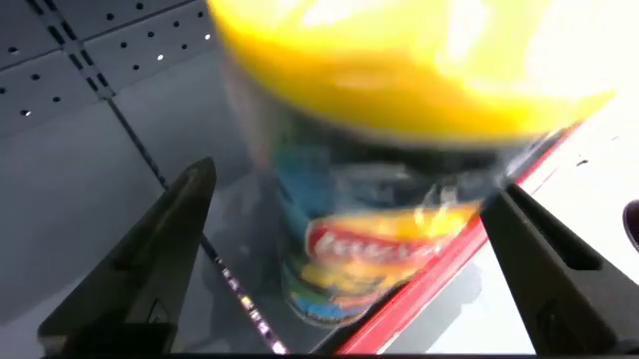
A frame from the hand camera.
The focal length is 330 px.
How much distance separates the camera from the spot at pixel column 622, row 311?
3 inches
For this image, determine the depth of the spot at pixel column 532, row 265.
4 inches
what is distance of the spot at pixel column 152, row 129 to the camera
11 inches
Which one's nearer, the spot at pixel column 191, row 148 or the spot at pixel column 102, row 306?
the spot at pixel column 102, row 306
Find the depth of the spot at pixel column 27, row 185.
10 inches
